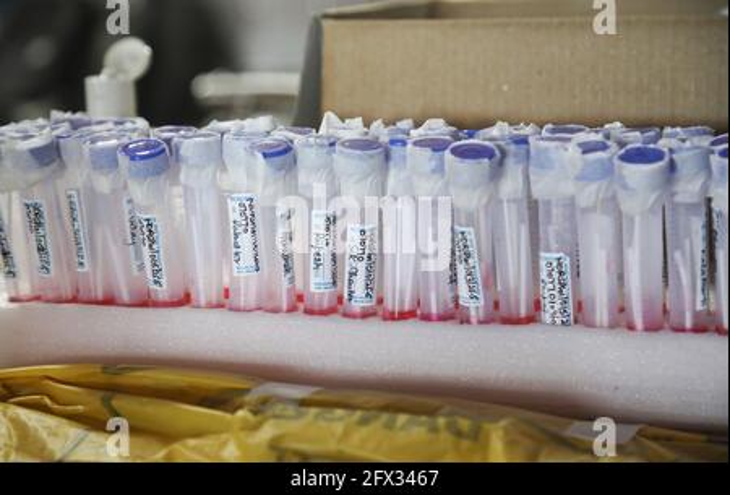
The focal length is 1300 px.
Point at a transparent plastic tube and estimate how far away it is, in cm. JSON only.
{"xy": [597, 231], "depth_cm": 54.9}
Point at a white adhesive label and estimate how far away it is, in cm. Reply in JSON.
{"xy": [701, 268], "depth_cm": 54.3}
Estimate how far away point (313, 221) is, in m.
0.571
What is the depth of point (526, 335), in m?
0.555
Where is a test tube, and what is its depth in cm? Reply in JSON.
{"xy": [555, 228], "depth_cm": 55.5}
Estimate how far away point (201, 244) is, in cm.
59.2
